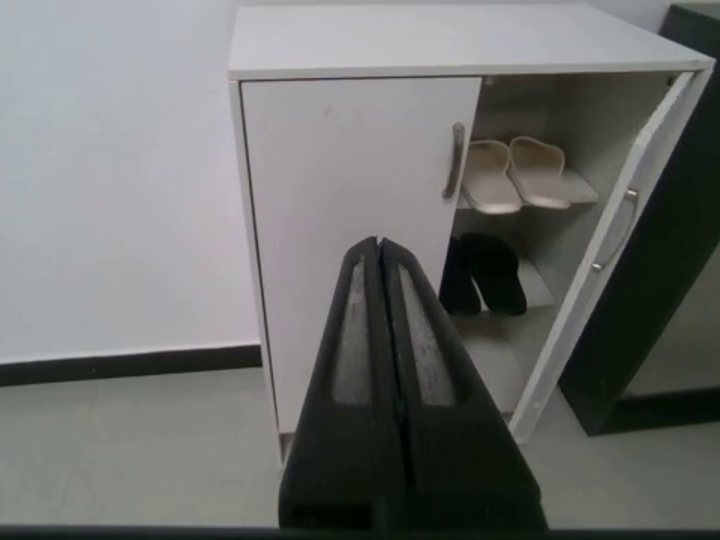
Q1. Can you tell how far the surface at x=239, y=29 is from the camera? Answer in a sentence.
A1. The depth of the surface at x=239, y=29 is 0.579 m.

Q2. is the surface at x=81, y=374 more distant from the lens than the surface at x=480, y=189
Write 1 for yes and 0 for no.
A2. 1

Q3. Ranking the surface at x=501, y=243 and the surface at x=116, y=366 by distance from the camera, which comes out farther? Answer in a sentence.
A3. Ranking the surface at x=501, y=243 and the surface at x=116, y=366 by depth, the farther comes out as the surface at x=116, y=366.

